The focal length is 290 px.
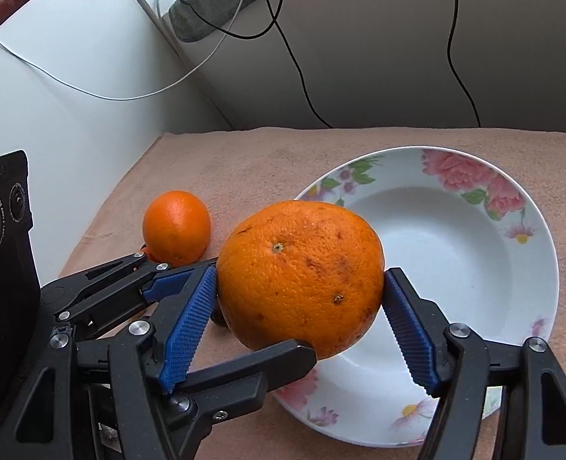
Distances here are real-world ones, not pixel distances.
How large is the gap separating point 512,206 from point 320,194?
0.420ft

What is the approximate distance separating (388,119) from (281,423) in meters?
0.403

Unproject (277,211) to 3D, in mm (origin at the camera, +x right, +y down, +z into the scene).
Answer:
(-2, -7, 120)

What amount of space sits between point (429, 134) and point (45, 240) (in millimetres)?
560

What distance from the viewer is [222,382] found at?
0.276 ft

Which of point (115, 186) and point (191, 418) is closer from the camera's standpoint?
point (191, 418)

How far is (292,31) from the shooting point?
33.3cm

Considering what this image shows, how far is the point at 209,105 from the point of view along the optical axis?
0.584m

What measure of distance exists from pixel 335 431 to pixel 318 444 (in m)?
0.037

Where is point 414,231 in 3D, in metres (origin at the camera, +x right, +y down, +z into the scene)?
(0.084, 0.002, 0.176)

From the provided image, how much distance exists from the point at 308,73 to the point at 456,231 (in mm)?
334

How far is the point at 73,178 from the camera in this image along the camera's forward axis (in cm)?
39.9

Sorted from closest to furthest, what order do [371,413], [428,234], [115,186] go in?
[371,413], [428,234], [115,186]

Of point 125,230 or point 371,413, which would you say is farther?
point 125,230

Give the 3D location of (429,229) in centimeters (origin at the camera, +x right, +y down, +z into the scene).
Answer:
(9.3, 0.1, 17.0)

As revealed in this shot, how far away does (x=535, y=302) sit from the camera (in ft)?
0.326

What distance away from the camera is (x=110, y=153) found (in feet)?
1.457

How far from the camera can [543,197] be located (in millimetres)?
139

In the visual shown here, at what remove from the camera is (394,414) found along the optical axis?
113 mm

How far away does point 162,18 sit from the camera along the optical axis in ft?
1.354

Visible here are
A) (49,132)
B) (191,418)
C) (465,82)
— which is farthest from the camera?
(49,132)

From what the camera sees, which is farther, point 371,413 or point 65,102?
point 65,102
